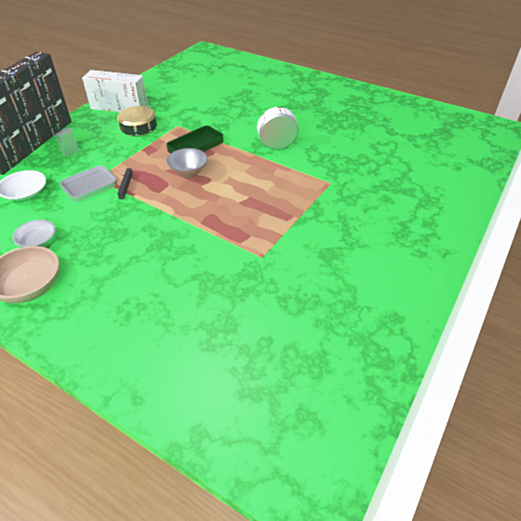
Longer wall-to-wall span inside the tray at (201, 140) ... 0.109 m
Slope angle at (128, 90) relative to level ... 90°
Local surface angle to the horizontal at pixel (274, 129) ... 90°
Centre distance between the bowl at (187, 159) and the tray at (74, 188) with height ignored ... 0.197 m
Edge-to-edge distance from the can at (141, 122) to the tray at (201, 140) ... 0.079 m
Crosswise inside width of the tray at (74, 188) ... 0.066 m
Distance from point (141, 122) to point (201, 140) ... 0.138 m
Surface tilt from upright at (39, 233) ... 89°
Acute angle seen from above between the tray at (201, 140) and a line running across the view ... 43°
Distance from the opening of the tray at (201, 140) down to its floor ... 0.012 m
